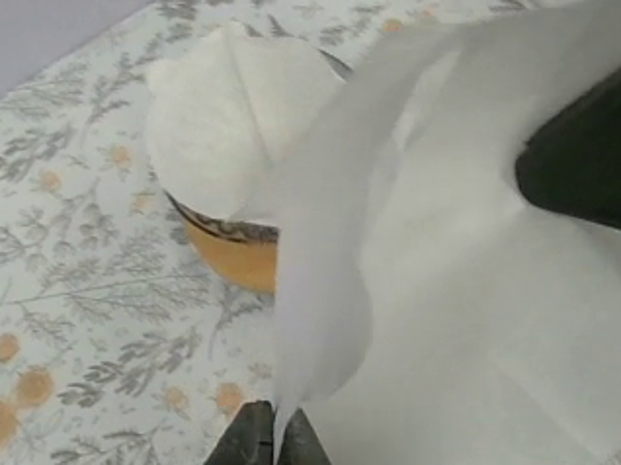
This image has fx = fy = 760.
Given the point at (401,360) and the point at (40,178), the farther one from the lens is the point at (40,178).
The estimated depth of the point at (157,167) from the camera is 0.37 meters.
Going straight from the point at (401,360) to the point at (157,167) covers 0.24 meters.
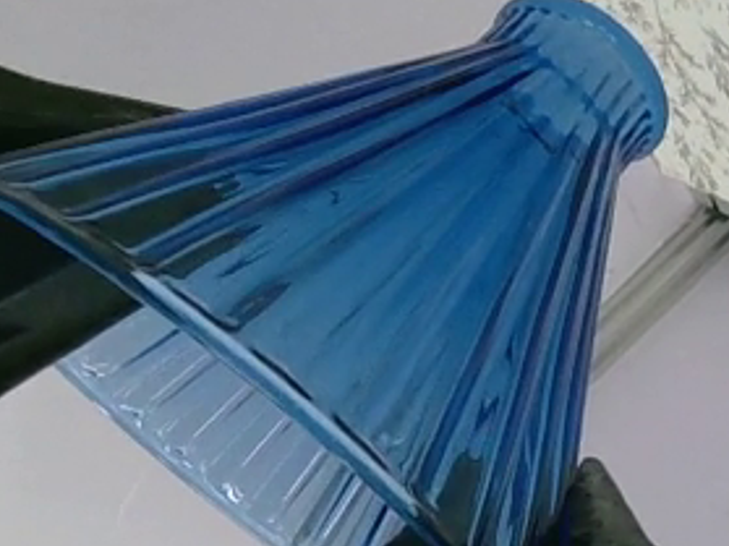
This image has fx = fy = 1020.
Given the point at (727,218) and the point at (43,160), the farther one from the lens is the point at (727,218).
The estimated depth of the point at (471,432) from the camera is 0.11 meters.
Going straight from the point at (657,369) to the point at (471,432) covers 0.71 meters.
